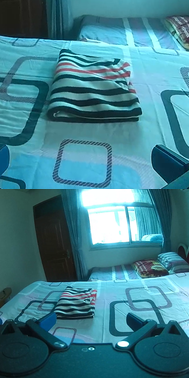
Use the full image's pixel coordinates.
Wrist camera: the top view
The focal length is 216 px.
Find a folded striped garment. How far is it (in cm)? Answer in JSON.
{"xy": [94, 88], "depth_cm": 52.6}
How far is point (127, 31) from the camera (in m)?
1.803
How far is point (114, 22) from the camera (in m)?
1.982
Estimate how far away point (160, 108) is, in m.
0.507
